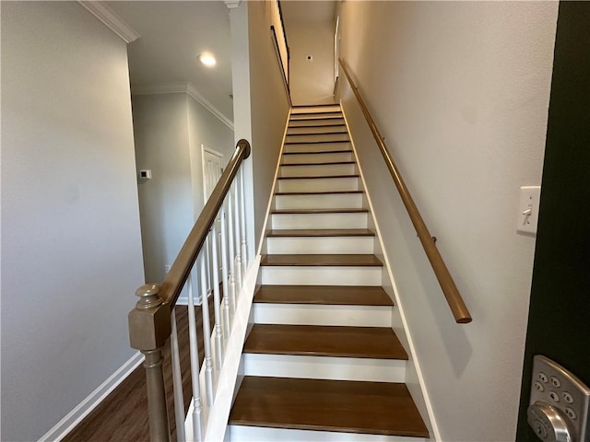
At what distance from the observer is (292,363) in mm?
1437

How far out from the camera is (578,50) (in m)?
0.34

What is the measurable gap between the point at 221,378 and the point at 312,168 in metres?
2.23

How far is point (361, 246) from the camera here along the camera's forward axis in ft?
6.99

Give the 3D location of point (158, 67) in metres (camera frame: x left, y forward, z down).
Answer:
(1.43, 2.82, -1.60)

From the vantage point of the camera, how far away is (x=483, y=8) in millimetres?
792

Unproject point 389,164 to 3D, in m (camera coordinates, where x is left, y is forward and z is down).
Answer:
(-0.52, 1.47, -0.31)

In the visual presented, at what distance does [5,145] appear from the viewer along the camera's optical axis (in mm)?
1334

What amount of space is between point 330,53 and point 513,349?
6.70 m

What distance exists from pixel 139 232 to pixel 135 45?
5.46ft

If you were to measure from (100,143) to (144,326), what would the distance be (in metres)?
1.83

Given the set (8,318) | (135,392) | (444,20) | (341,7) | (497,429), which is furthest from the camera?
(341,7)

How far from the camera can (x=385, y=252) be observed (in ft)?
6.00

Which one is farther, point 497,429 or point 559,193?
point 497,429

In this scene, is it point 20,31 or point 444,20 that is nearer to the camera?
point 444,20

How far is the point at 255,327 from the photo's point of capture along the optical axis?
166 centimetres

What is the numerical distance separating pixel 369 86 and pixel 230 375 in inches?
93.2

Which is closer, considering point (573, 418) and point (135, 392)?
point (573, 418)

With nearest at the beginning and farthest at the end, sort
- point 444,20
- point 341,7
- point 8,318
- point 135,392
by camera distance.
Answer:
point 444,20, point 8,318, point 135,392, point 341,7

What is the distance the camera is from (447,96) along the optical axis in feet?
3.32

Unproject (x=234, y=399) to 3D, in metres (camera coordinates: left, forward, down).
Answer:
(0.29, 1.30, 0.86)

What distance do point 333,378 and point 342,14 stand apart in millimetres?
4863

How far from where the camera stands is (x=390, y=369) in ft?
4.60
